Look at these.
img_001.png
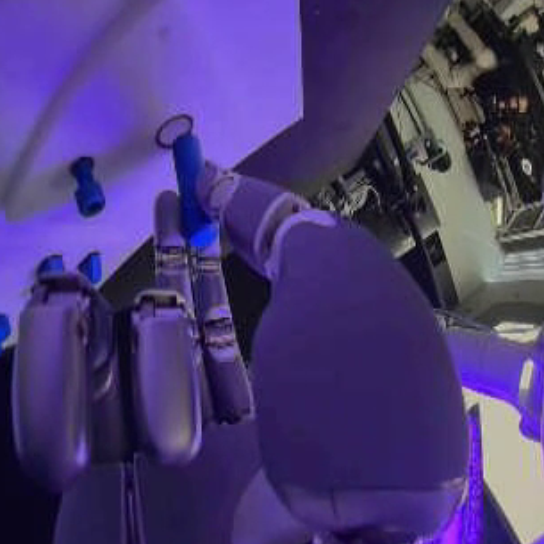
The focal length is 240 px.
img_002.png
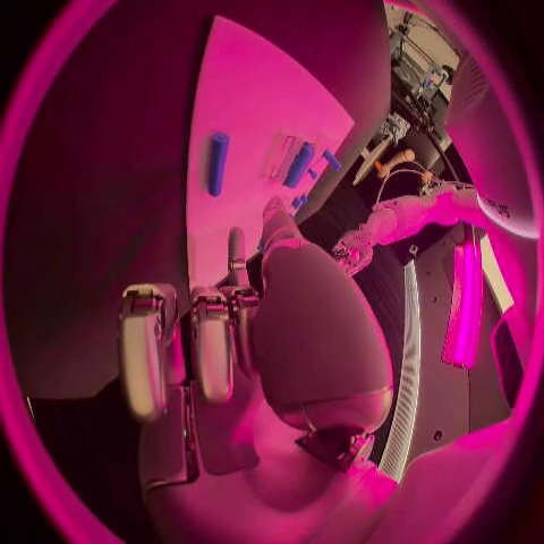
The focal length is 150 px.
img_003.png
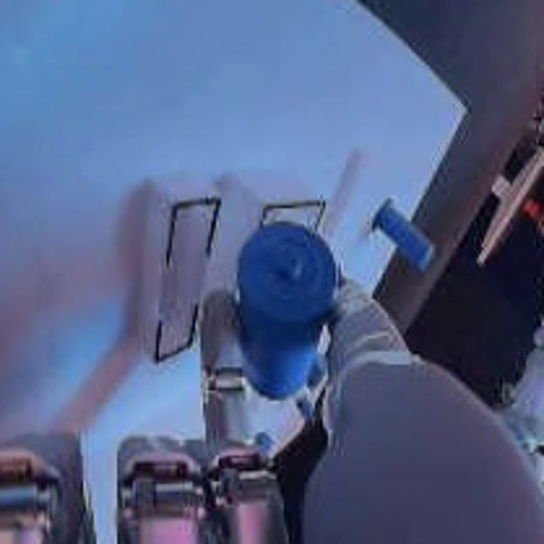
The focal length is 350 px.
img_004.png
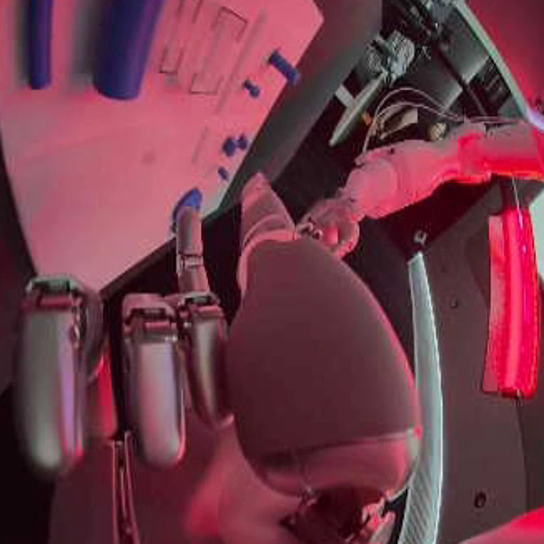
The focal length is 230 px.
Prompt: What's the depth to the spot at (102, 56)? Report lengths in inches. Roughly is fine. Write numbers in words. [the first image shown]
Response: two inches

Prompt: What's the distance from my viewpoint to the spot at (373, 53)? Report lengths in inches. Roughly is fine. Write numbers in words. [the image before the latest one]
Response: six inches

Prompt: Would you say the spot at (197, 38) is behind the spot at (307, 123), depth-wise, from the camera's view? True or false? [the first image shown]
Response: false

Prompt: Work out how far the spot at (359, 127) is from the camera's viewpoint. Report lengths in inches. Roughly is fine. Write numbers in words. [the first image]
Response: thirteen inches

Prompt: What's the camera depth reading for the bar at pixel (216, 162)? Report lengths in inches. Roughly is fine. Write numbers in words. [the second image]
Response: four inches

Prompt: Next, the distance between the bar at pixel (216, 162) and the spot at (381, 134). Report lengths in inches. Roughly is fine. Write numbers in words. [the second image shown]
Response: seventy-three inches

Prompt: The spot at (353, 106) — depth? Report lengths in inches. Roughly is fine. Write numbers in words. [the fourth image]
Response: fifty-seven inches

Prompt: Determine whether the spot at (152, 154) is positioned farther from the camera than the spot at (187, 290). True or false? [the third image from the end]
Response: false

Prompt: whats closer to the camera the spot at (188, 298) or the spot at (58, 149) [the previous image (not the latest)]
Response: the spot at (58, 149)

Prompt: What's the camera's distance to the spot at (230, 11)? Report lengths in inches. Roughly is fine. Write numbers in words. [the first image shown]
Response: three inches

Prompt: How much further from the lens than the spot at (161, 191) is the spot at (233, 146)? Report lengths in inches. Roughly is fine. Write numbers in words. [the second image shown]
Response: one inch

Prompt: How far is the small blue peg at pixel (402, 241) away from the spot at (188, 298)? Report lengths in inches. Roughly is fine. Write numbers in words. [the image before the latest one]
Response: six inches

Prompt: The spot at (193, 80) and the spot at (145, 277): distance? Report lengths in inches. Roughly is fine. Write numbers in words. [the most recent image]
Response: thirteen inches

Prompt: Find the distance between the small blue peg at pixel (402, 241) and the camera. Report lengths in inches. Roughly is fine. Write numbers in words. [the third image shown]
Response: nine inches

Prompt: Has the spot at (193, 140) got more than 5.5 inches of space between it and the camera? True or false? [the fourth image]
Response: true

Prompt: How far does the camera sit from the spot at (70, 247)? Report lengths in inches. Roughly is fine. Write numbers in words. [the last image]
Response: seven inches

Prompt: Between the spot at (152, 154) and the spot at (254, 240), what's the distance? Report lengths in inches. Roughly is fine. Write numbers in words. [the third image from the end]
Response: twelve inches

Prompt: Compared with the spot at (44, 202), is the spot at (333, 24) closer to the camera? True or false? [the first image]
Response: false

